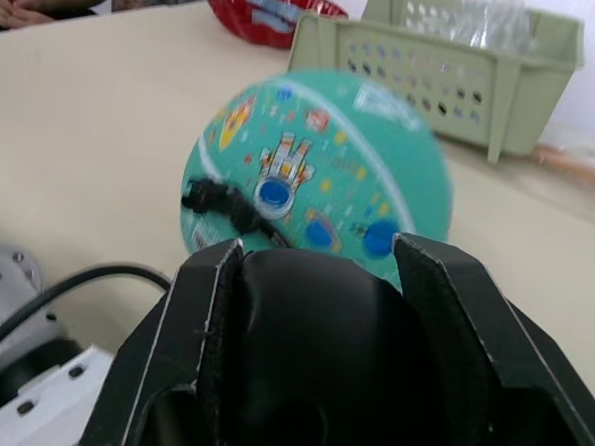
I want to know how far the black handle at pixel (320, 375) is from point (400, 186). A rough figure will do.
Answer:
~17 centimetres.
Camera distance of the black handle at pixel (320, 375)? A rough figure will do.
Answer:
~7 centimetres.
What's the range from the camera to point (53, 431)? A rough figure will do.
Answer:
~15 centimetres.
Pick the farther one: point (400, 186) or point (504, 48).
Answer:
Point (504, 48).
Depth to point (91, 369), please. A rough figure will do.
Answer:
~18 centimetres.
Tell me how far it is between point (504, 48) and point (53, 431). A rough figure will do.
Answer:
~53 centimetres.
